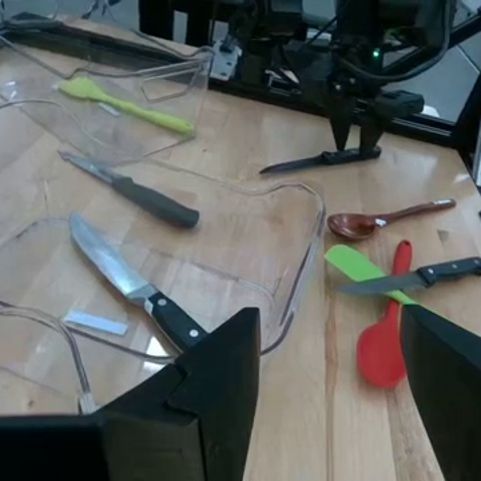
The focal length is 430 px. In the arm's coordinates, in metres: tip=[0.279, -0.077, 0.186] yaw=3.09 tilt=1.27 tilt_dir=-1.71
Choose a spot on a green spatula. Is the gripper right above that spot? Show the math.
Green spatula: pixel (344, 258)
Spot straight below the gripper: below the image
Gap right in the image ≈ 0.082 m
Gap up in the image ≈ 0.224 m
Image right, in the arm's axes = (cos(yaw), sin(yaw)) = (cos(3.09), sin(3.09)) = (-0.999, 0.052)
Image up, in the arm's axes = (-sin(yaw), cos(yaw)) = (-0.052, -0.999)
Move = gap right × image right + gap up × image up = 0.082 × (-0.999, 0.052) + 0.224 × (-0.052, -0.999) = (-0.094, -0.220) m
Goal = tip + move = (0.279, -0.077) + (-0.094, -0.220) = (0.185, -0.297) m
Length of the move = √((-0.094)² + (-0.220)²) = 0.239 m
Lined up (within 0.02 m)? 0.239 ≥ 0.02, so no
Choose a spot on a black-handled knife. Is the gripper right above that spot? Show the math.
Black-handled knife: pixel (472, 266)
Spot straight below the gripper: below the image
Gap right in the image ≈ 0.222 m
Gap up in the image ≈ 0.256 m
Image right, in the arm's axes = (cos(yaw), sin(yaw)) = (cos(3.09), sin(3.09)) = (-0.999, 0.052)
Image up, in the arm's axes = (-sin(yaw), cos(yaw)) = (-0.052, -0.999)
Move = gap right × image right + gap up × image up = 0.222 × (-0.999, 0.052) + 0.256 × (-0.052, -0.999) = (-0.235, -0.244) m
Goal = tip + move = (0.279, -0.077) + (-0.235, -0.244) = (0.044, -0.321) m
Length of the move = √((-0.235)² + (-0.244)²) = 0.339 m
Lined up (within 0.02 m)? 0.339 ≥ 0.02, so no
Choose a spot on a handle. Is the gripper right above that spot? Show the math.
Handle: pixel (181, 328)
Spot straight below the gripper: below the image
Gap right in the image ≈ -0.043 m
Gap up in the image ≈ 0.126 m
Image right, in the arm's axes = (cos(yaw), sin(yaw)) = (cos(3.09), sin(3.09)) = (-0.999, 0.052)
Image up, in the arm's axes = (-sin(yaw), cos(yaw)) = (-0.052, -0.999)
Move = gap right × image right + gap up × image up = -0.043 × (-0.999, 0.052) + 0.126 × (-0.052, -0.999) = (0.036, -0.128) m
Goal = tip + move = (0.279, -0.077) + (0.036, -0.128) = (0.315, -0.205) m
Length of the move = √(0.036² + (-0.128)²) = 0.133 m
Lined up (within 0.02 m)? 0.133 ≥ 0.02, so no
